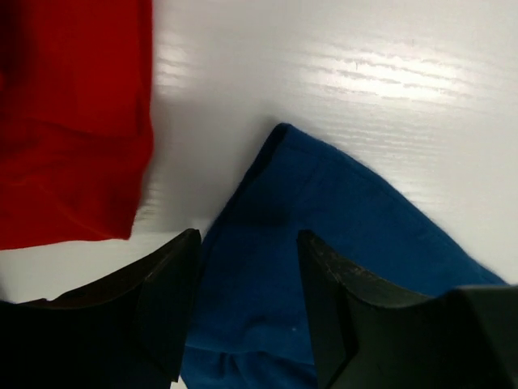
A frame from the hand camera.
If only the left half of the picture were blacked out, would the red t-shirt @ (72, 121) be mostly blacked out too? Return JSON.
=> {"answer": "yes"}
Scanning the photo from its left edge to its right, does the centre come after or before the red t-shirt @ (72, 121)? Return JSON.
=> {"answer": "after"}
